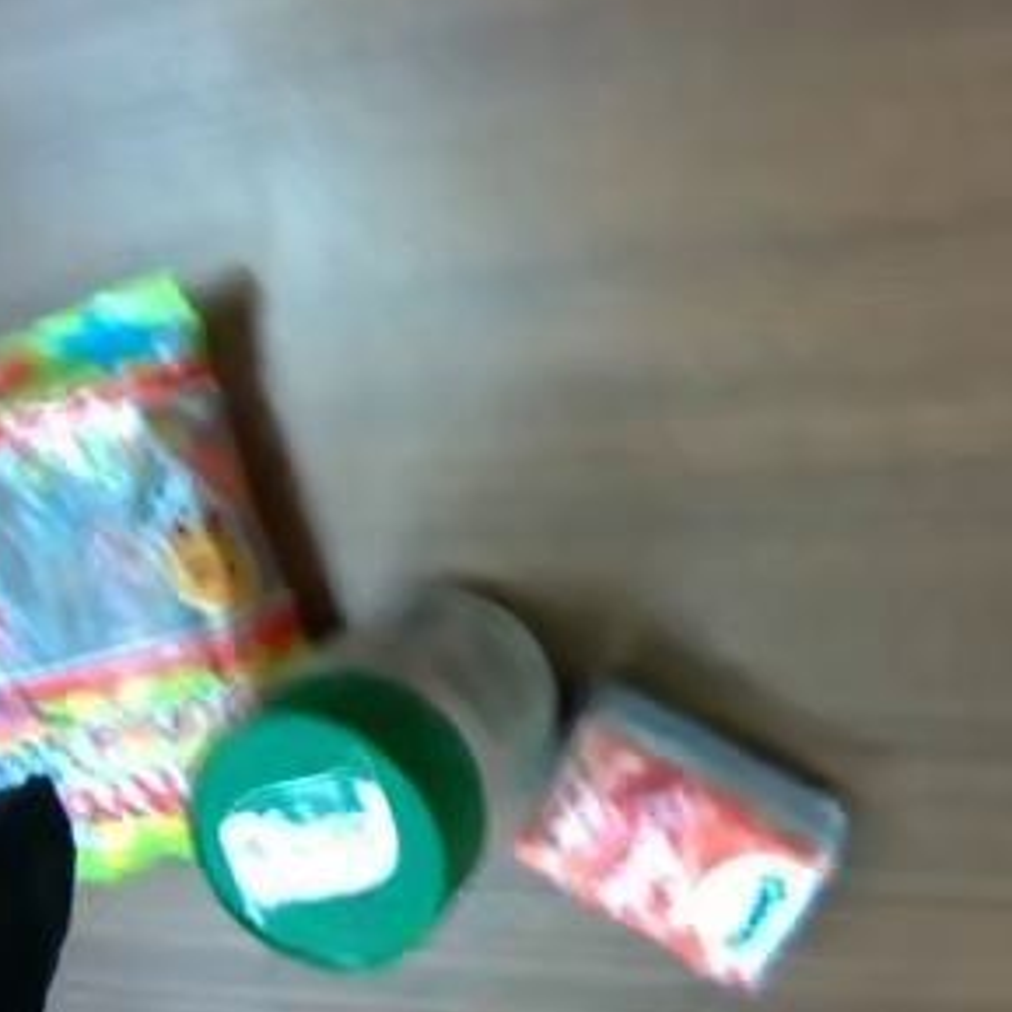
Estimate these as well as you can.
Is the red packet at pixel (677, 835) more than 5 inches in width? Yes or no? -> No
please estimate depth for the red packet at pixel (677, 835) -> 11.2 inches
